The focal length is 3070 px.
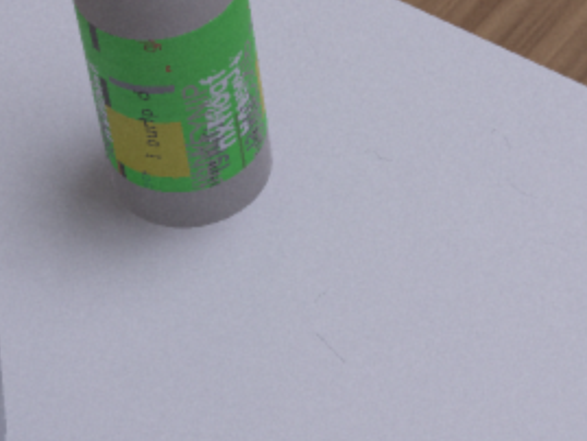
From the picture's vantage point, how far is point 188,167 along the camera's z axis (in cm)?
82.7

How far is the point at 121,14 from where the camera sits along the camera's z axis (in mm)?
784

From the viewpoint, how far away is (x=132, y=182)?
0.84 meters

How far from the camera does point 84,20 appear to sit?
31.45 inches

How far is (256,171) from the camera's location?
0.84 metres
